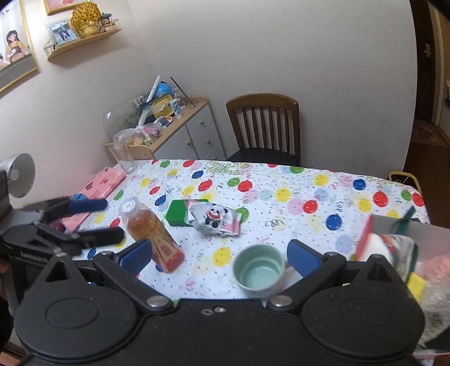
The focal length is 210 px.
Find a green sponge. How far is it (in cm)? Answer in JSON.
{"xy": [177, 211], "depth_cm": 53.5}
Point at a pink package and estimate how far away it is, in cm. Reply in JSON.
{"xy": [105, 182], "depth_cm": 81.8}
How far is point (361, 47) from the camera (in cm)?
66.8
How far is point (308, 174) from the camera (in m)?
0.550
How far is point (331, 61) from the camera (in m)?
0.804
